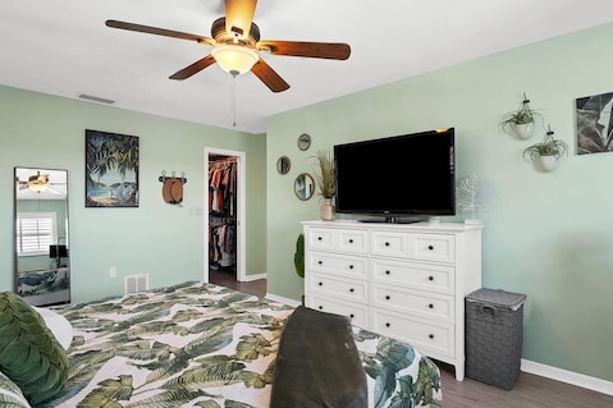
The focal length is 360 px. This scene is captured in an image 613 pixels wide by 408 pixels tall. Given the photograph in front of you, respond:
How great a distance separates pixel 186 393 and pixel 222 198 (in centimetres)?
535

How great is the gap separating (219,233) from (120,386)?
5.21 m

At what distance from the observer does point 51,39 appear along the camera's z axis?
260cm

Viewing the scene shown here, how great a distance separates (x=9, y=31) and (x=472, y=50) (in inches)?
137

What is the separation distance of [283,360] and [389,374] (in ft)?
1.50

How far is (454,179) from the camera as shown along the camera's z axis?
9.73 ft

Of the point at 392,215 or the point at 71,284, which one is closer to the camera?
the point at 392,215

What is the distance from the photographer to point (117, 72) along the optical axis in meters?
3.27

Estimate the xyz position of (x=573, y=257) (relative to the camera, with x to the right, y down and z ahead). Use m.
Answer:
(1.92, 0.39, 2.62)

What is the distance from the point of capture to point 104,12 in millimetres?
2246

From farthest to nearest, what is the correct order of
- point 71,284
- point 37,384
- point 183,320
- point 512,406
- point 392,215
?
point 71,284, point 392,215, point 512,406, point 183,320, point 37,384

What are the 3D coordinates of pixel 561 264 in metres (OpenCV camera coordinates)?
(1.87, 0.44, 2.67)

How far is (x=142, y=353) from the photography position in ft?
4.88

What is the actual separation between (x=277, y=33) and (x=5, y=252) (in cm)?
354

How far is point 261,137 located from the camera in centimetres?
612

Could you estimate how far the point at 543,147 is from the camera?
2686 mm

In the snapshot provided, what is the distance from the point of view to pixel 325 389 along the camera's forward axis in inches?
45.6

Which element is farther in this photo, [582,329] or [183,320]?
[582,329]

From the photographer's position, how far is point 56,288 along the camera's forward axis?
3886 millimetres

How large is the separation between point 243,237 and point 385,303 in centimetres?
339

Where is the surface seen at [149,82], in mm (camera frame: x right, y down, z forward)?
(-1595, -1227, 3557)

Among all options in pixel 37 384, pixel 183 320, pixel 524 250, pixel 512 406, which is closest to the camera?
pixel 37 384

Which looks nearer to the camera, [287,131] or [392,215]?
[392,215]
